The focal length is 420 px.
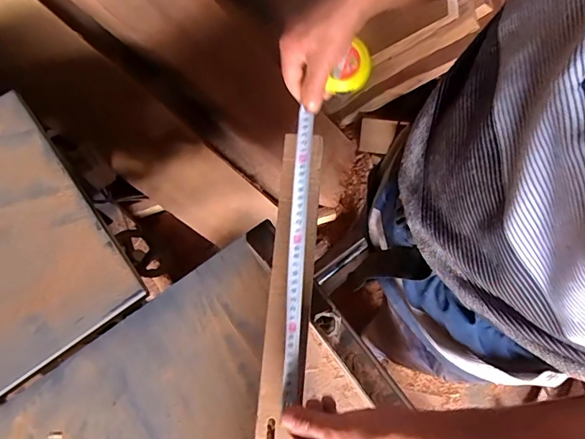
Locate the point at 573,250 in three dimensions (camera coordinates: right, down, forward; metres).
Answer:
(0.153, 0.017, 0.227)

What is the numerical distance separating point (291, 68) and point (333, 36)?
0.212ft

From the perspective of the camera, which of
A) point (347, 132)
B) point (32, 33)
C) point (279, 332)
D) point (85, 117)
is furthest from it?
point (347, 132)

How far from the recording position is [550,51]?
0.244 m

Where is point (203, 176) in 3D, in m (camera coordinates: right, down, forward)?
(-0.237, -0.115, 1.120)

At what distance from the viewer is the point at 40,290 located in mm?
570

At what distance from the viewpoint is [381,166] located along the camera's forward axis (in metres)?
0.513

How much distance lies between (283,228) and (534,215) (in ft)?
1.029

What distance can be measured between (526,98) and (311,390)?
42.3cm

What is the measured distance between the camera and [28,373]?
544 millimetres

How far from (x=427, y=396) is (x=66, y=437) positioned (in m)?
0.971

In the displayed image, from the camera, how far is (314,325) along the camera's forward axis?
54.6 cm

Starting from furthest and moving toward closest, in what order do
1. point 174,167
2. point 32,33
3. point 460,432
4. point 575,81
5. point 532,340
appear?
1. point 174,167
2. point 32,33
3. point 460,432
4. point 532,340
5. point 575,81

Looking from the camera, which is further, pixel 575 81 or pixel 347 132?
pixel 347 132

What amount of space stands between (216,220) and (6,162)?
0.618 m

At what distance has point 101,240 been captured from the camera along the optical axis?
0.596 metres

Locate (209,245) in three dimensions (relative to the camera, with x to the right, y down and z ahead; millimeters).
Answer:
(-262, 80, 1316)

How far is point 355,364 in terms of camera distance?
1.812ft

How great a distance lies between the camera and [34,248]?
58.9cm

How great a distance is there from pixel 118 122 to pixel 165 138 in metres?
0.116

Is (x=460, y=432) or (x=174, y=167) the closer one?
(x=460, y=432)

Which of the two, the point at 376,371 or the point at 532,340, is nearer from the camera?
the point at 532,340

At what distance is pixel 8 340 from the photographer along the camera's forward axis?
55.3cm
